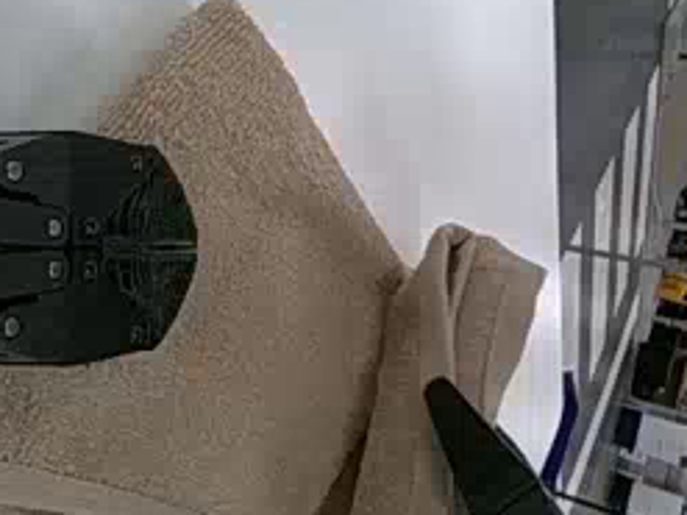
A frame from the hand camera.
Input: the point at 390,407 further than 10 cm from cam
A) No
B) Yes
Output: B)
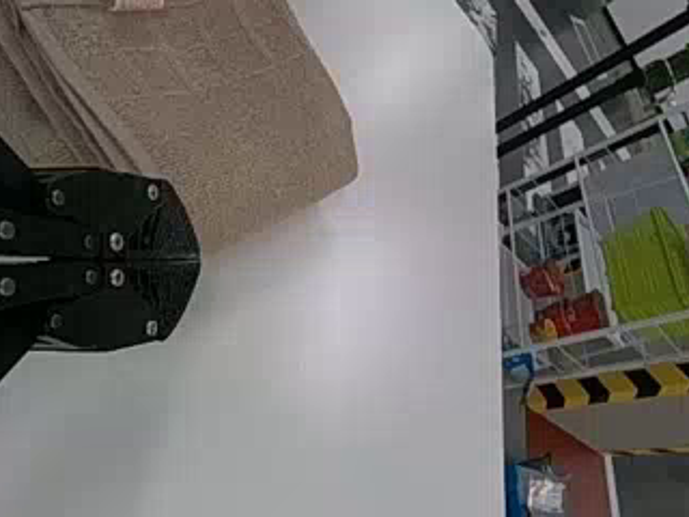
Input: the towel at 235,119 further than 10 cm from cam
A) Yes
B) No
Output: A)
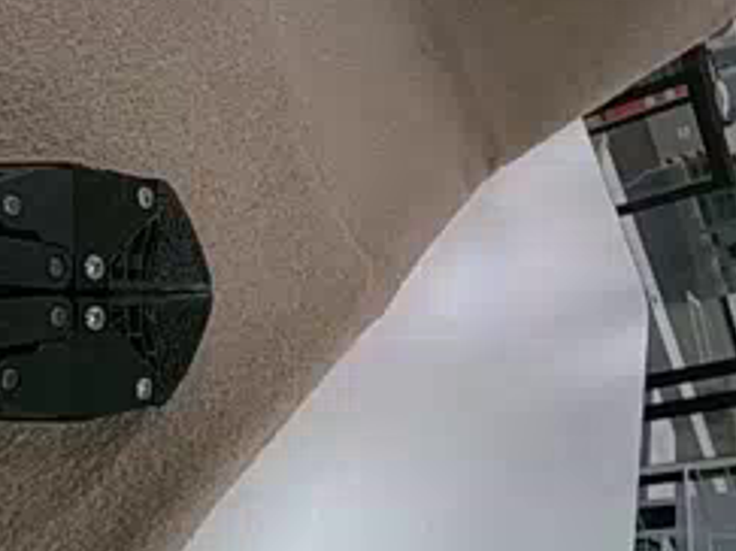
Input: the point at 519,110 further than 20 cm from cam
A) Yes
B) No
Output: A)
